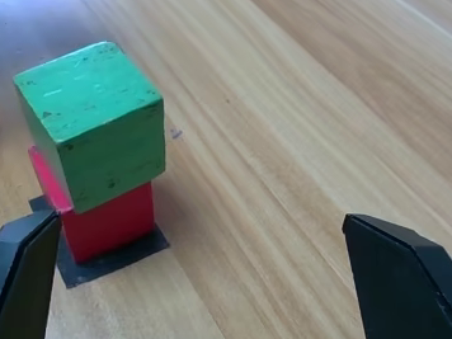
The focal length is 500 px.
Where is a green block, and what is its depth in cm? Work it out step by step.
Position in the image: (93, 109)
Edges: (67, 55), (130, 188)
Size in the image = sqrt((130 - 67)^2 + (188 - 55)^2) = 147 px
True size ≈ 5.4 cm
Depth = focal length * true size / size in the image = 500 * 5.4 / 147 = 18.4 cm
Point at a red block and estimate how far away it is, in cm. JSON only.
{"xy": [121, 221], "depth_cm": 21.4}
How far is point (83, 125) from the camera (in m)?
0.163
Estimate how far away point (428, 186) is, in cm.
24.3
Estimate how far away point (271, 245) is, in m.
0.226
